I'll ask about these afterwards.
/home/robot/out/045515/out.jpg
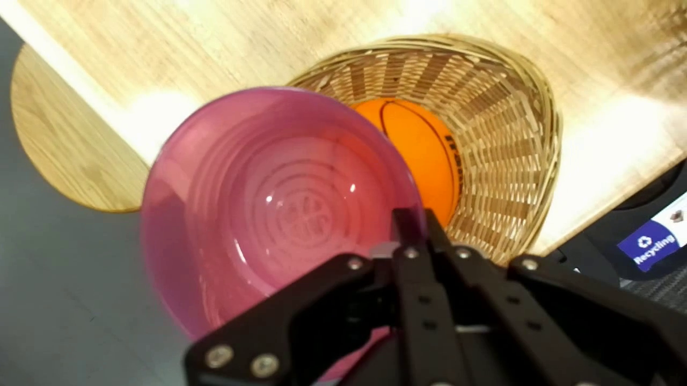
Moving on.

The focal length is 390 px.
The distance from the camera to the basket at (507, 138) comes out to 22 cm.
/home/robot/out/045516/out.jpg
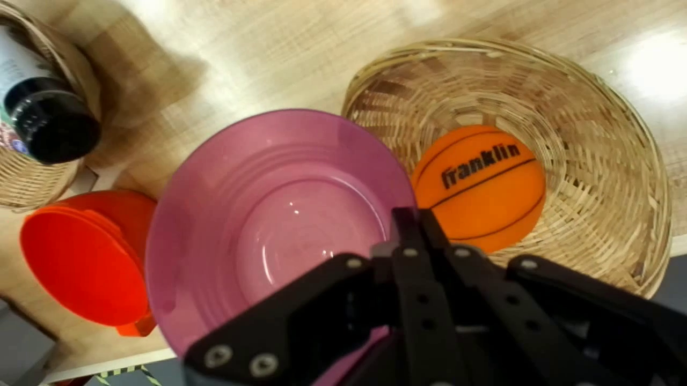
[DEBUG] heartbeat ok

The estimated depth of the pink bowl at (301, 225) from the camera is 21 cm.
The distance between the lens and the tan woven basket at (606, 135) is 26 cm.
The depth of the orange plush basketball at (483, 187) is 27 cm.
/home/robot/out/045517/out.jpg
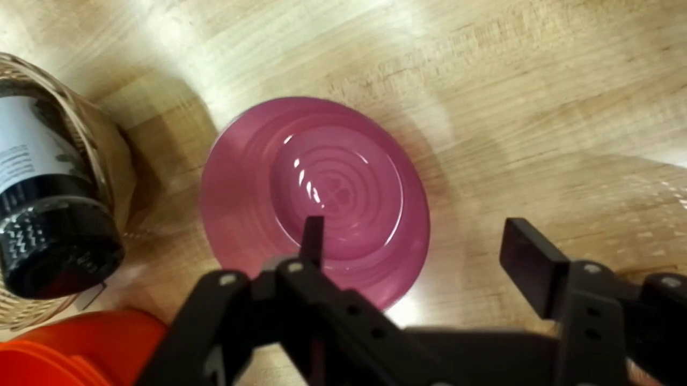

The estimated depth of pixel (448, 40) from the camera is 20 cm.
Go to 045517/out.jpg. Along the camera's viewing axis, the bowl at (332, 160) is 21 cm out.
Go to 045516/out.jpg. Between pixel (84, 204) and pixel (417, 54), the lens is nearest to pixel (417, 54).
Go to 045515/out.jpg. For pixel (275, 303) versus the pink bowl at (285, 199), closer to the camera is pixel (275, 303).
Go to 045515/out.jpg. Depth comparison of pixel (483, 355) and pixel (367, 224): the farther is pixel (367, 224).
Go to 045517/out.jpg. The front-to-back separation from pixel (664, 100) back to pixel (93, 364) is 5 cm.
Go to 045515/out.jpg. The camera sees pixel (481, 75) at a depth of 20 cm.
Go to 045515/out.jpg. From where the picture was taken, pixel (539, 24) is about 25 cm away.
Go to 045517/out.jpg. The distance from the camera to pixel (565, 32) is 18 cm.
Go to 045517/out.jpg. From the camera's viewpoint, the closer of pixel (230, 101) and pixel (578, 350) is pixel (578, 350).
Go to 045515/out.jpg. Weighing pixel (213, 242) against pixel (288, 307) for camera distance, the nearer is pixel (288, 307).
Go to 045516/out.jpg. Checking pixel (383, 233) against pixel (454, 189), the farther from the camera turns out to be pixel (454, 189).
